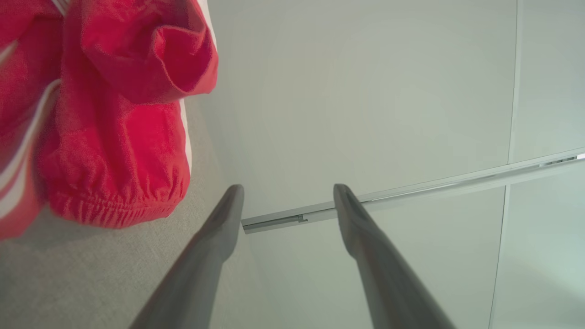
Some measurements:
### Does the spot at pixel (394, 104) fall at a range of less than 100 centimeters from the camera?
Yes.

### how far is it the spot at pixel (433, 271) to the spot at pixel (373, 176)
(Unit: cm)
48.2

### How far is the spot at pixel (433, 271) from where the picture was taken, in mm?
873

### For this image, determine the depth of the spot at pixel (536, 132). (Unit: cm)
69.8

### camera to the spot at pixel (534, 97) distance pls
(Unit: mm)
664

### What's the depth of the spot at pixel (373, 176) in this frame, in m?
0.763

